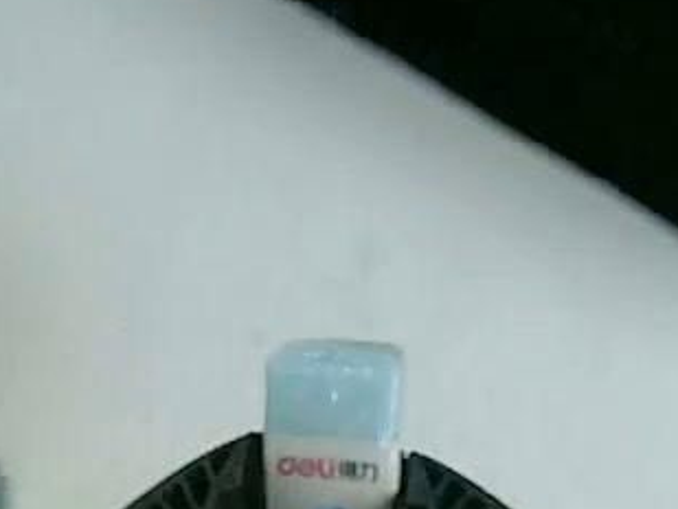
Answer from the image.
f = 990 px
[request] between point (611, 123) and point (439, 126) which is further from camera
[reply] Point (611, 123)
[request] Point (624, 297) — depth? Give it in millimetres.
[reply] ~418 millimetres
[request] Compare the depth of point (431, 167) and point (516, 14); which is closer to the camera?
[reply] Point (431, 167)
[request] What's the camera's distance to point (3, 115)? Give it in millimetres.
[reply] ~394 millimetres
